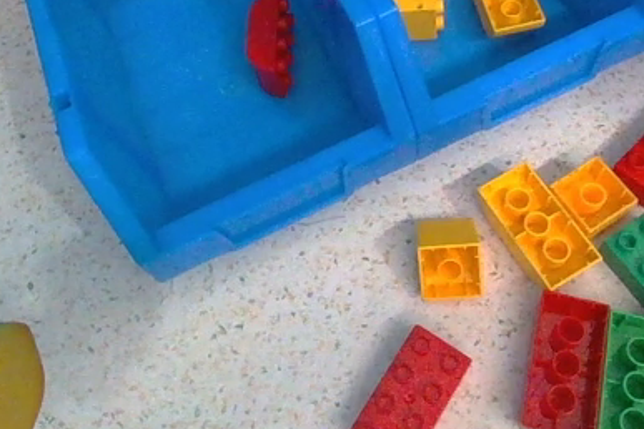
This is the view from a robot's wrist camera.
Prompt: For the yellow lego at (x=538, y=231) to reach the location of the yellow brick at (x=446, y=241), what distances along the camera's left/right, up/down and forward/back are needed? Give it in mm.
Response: left by 51, down by 3, back by 13

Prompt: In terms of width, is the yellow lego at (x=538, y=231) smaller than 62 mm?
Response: yep

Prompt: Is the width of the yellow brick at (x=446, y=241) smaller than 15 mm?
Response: nope

